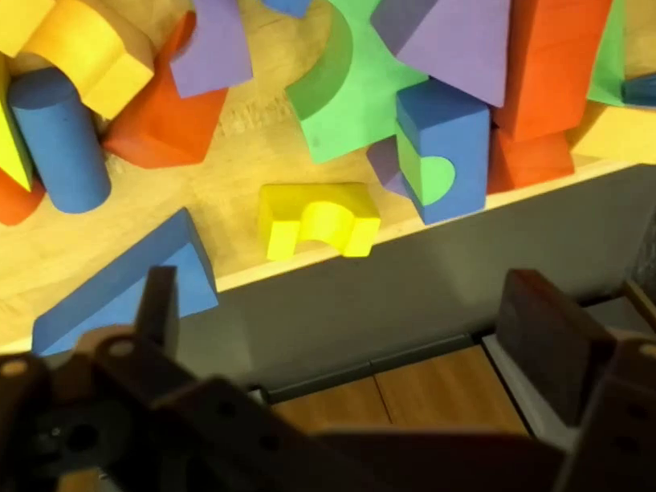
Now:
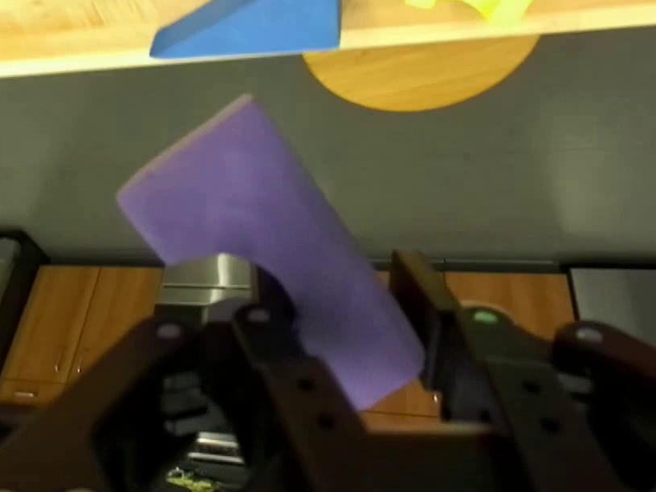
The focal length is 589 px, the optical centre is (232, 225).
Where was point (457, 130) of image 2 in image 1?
hidden
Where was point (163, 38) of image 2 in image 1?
[44, 326]
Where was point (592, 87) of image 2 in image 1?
hidden
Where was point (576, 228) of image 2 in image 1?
[471, 302]
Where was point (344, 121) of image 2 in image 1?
hidden
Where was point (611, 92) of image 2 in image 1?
hidden
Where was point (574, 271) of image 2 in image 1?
[486, 339]
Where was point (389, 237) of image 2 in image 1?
[311, 357]
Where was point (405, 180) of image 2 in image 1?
[309, 303]
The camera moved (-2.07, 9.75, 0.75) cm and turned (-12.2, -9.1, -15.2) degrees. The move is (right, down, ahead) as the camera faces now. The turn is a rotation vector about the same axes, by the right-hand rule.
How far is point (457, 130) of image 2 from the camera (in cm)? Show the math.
In image 1: hidden, so can't triangulate
Depth ≈ 176.8 cm
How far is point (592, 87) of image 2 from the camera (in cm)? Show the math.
In image 1: hidden, so can't triangulate
Depth ≈ 155.7 cm
